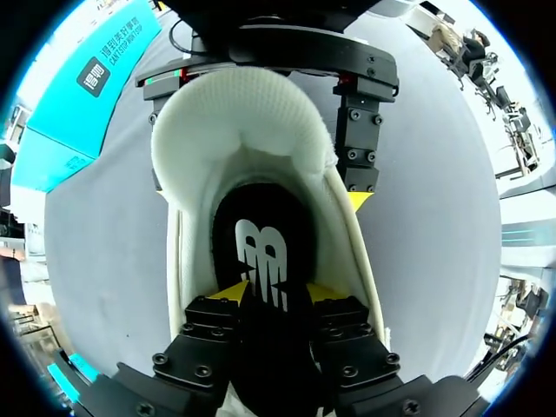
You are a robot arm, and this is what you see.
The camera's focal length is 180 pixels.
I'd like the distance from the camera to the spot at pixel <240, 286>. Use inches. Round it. 4 inches
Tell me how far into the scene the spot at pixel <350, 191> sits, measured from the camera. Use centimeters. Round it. 9 centimeters
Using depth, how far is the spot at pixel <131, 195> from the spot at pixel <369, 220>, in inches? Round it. 9 inches
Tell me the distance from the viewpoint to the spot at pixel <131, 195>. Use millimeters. 144 millimeters
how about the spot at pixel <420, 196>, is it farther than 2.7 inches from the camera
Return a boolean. True
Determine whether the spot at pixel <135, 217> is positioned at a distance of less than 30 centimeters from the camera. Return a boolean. True
